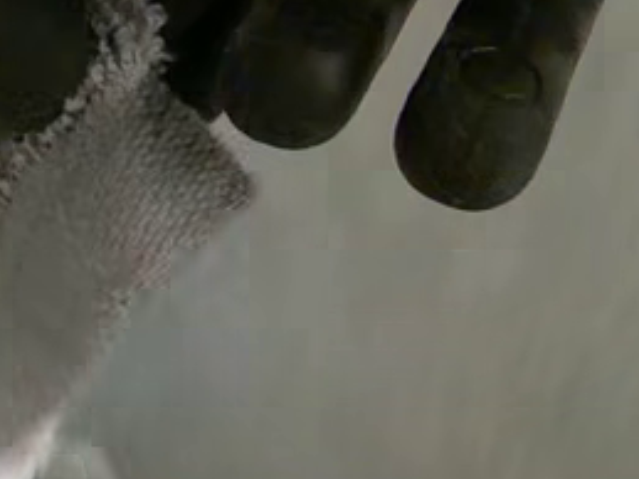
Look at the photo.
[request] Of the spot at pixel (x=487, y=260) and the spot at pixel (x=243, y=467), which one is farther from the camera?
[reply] That's the spot at pixel (x=243, y=467).
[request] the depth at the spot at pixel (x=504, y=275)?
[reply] Roughly 0.698 m from the viewpoint.
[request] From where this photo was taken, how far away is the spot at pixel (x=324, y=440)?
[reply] Estimated at 0.780 m.
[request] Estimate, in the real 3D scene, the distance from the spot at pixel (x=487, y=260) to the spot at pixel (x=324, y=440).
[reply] About 0.201 m apart.
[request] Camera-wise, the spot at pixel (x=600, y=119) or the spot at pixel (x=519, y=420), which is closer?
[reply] the spot at pixel (x=600, y=119)
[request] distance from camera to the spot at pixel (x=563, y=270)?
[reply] 0.687 m or so.
